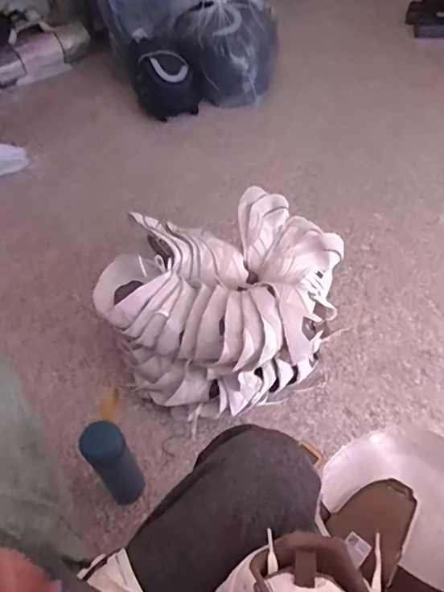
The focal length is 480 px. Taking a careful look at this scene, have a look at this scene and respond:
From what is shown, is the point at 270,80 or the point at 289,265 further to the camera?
the point at 270,80

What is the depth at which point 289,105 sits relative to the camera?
1.559m

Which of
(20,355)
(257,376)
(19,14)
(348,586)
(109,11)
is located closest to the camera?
(348,586)

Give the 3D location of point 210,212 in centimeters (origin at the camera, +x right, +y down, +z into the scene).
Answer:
(-3.0, -21.4, 122.7)

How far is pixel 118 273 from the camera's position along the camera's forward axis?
883mm

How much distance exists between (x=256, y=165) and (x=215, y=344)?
678mm

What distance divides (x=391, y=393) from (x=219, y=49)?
3.695 ft

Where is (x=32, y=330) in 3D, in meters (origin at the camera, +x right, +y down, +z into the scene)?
(-0.394, 0.073, 0.990)

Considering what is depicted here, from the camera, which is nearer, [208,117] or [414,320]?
[414,320]

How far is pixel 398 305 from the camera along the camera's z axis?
3.532 ft

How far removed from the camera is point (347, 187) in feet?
4.263

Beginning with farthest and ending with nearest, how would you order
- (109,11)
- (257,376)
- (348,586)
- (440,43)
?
(440,43), (109,11), (257,376), (348,586)

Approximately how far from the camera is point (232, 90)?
4.939 ft

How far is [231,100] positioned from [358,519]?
52.34 inches

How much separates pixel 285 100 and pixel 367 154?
36.4 centimetres

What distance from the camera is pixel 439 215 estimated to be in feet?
3.990

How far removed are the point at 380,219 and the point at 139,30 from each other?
94.1 cm

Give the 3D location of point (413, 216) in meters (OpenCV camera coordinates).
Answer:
(0.491, -0.203, 1.224)

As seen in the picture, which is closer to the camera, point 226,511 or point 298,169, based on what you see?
point 226,511

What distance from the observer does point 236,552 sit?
0.407 m

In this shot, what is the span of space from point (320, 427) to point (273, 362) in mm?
158

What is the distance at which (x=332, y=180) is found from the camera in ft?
4.332

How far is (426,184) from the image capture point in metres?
1.302
